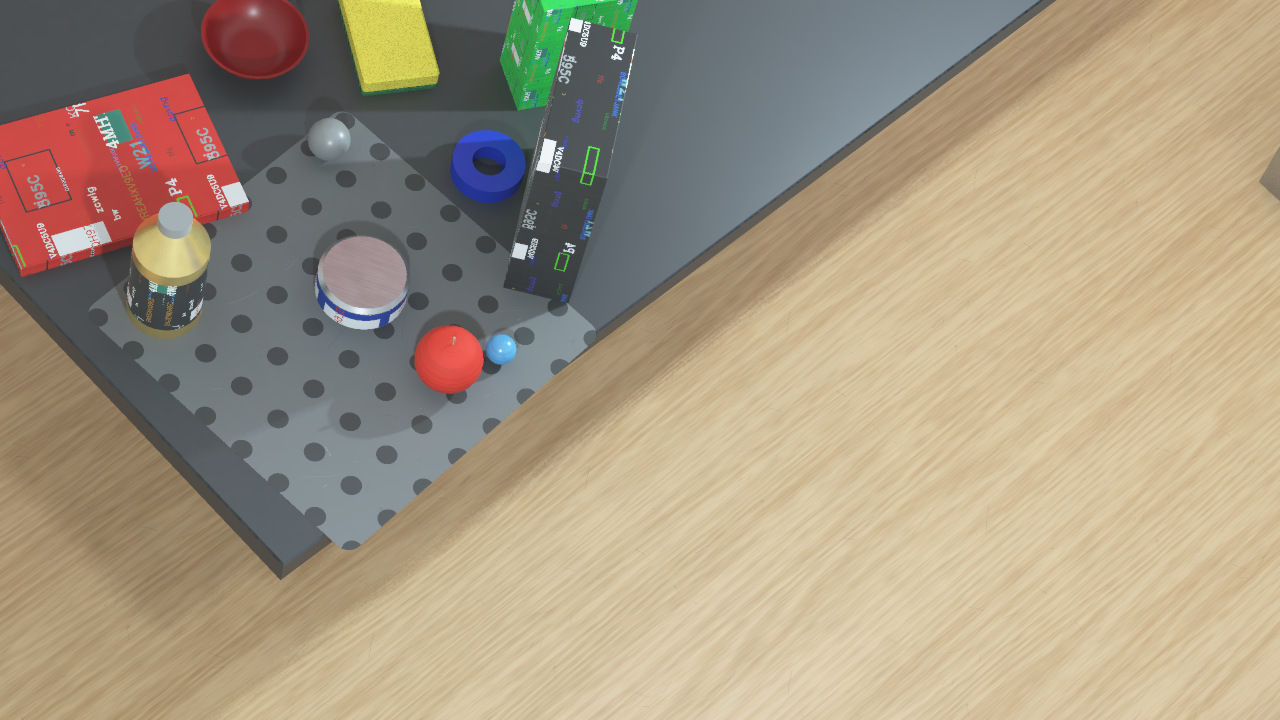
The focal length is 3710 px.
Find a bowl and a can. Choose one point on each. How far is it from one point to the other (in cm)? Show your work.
Bowl: pixel (255, 37), depth ≈ 352.5 cm
Can: pixel (362, 282), depth ≈ 337.3 cm
Offset across the image ≈ 26.1 cm
Depth offset = 352.5 - 337.3 = 15.2 cm
Total distance = √(offset across the image² + depth offset²) = √(26.1² + 15.2²) = 30.2 cm
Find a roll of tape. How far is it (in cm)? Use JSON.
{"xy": [480, 181], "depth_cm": 347.0}
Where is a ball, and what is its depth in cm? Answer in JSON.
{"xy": [329, 139], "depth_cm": 344.3}
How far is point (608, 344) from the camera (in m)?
4.301
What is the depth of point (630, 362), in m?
4.294
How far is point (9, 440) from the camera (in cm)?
410.1
